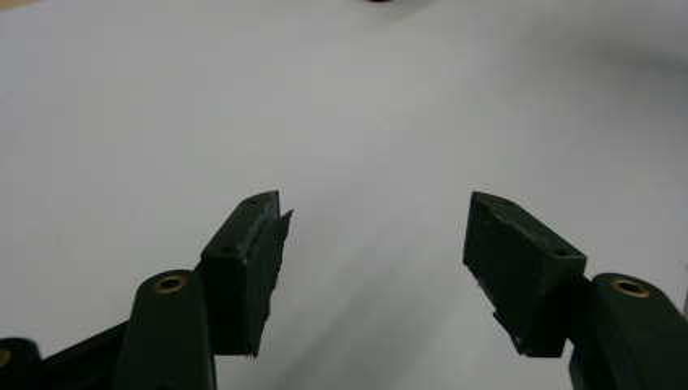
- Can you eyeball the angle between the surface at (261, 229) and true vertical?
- 26°
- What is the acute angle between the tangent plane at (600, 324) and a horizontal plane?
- 80°
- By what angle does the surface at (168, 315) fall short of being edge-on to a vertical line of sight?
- 57°
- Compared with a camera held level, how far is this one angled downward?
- 55°
